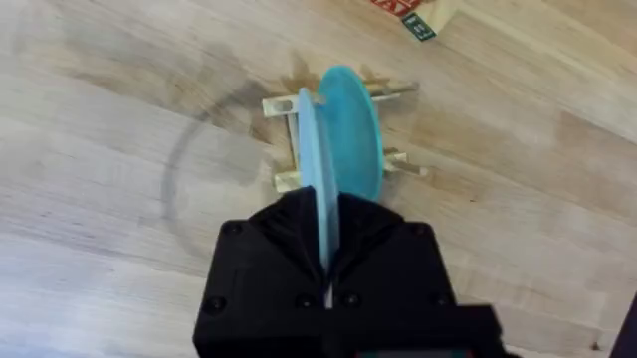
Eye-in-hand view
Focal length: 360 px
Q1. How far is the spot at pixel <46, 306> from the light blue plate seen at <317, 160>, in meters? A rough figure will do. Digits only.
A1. 0.30

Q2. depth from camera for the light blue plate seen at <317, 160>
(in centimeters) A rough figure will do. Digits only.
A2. 17

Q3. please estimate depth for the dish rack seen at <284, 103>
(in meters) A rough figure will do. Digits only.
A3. 0.31

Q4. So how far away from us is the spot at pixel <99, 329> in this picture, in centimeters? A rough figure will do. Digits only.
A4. 32

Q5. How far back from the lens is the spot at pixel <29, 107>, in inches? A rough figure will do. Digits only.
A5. 11

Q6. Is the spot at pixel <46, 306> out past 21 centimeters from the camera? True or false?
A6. true

